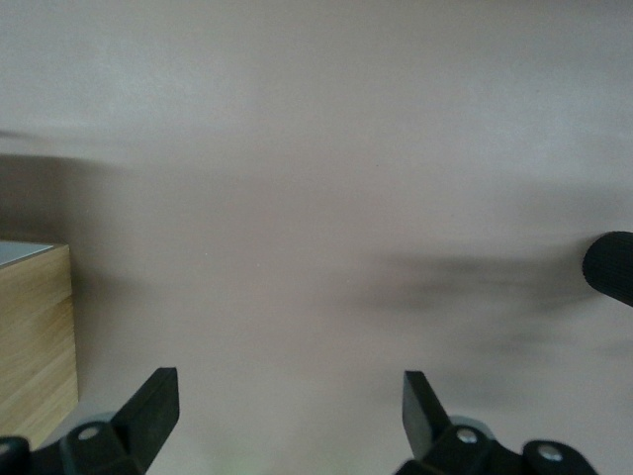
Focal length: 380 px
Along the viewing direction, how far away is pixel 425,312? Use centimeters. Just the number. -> 57.2
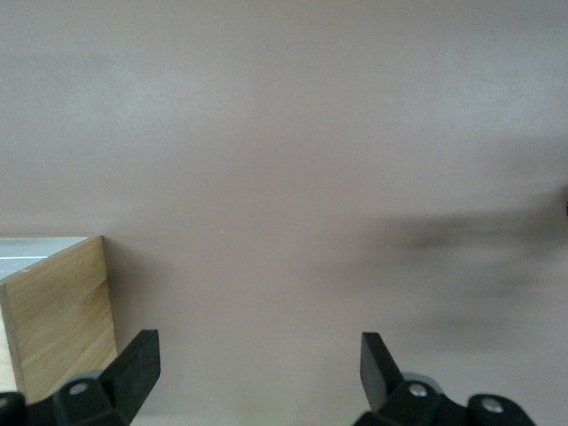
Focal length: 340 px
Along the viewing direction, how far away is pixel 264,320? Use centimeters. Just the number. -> 57.9
